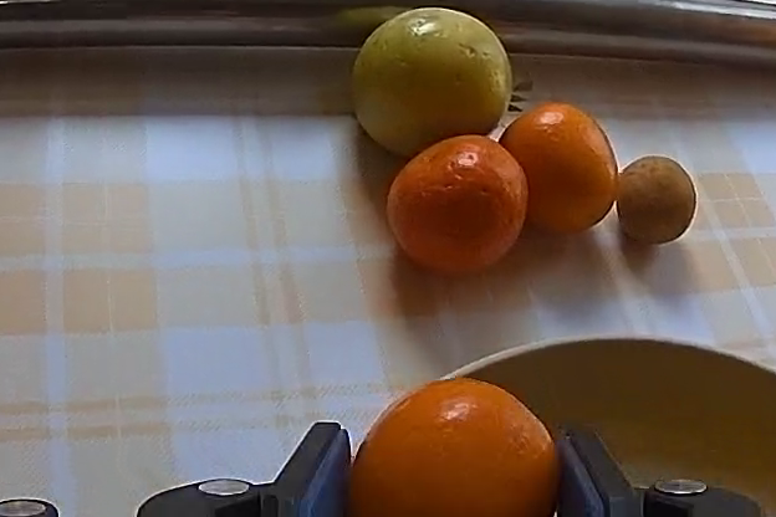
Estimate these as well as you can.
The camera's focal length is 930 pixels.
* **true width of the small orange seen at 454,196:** 0.04 metres.
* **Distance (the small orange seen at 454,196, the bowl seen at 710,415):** 0.09 metres.
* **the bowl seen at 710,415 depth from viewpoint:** 0.23 metres.
